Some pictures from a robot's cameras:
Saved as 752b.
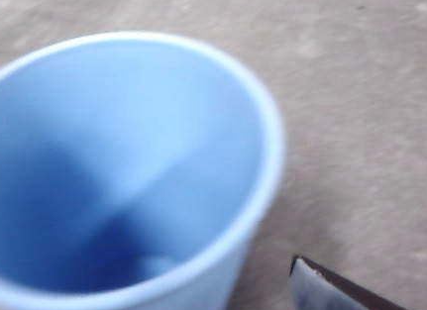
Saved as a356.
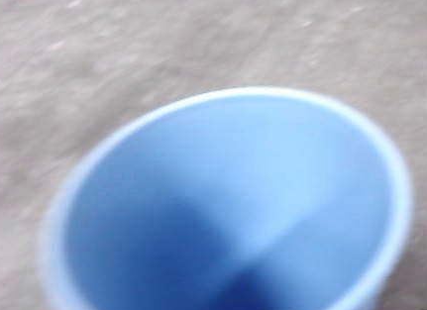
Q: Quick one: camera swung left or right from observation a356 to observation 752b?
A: right
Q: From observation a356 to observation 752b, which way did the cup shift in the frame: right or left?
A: left
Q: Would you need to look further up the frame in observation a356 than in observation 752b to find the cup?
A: no
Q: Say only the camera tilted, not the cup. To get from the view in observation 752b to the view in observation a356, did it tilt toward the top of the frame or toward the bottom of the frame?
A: toward the top of the frame
